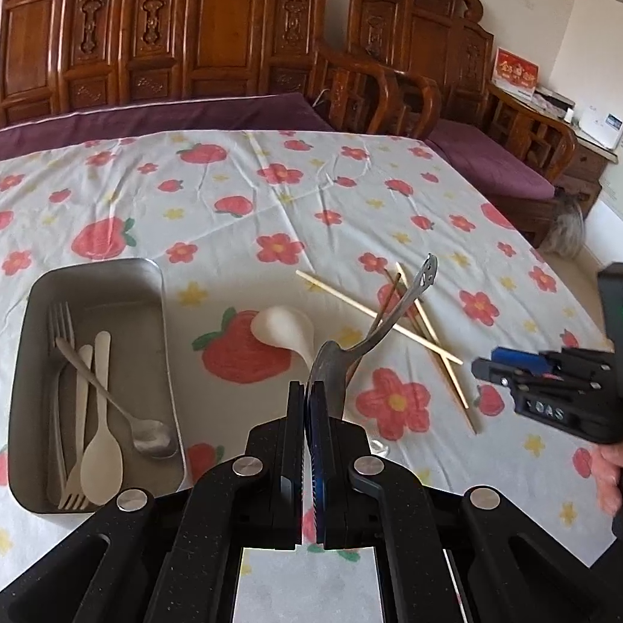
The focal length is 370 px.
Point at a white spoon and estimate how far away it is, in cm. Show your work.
Position in the image: (278, 326)
Edges: (279, 347), (299, 310)
Apparent size = √((299 - 279)² + (347 - 310)²) = 42 px
Physical size ≈ 3.7 cm
Distance = focal length × physical size / apparent size = 370 × 3.7 / 42 = 32.6 cm
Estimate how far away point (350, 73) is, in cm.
88.5
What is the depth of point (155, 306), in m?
0.327
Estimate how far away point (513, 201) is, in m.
1.018
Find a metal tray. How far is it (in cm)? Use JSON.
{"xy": [118, 296], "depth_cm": 31.4}
